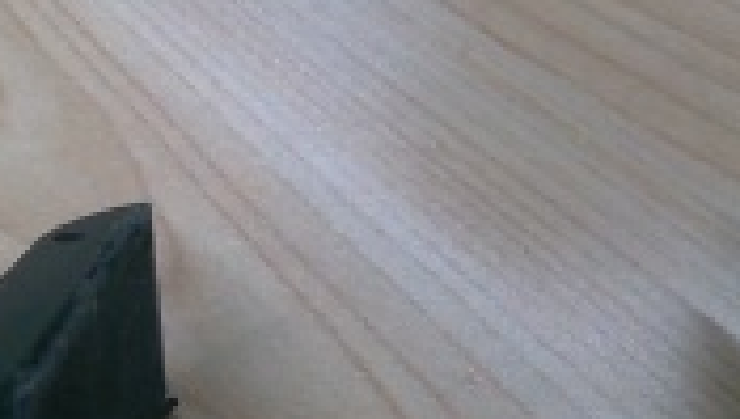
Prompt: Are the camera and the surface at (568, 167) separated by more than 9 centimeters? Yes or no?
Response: Yes.

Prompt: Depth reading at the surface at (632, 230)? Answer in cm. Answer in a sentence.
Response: From the viewpoint of this photo, the surface at (632, 230) is 11.5 centimeters away.

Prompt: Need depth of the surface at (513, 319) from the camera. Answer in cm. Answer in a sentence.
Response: The surface at (513, 319) lies at roughly 11.0 centimeters from the camera.

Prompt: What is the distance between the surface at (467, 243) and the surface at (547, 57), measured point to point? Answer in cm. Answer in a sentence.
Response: The distance separating the surface at (467, 243) and the surface at (547, 57) is roughly 3.2 centimeters.

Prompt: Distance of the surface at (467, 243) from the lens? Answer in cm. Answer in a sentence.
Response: The distance between the camera and the surface at (467, 243) comes out to 11.4 centimeters.

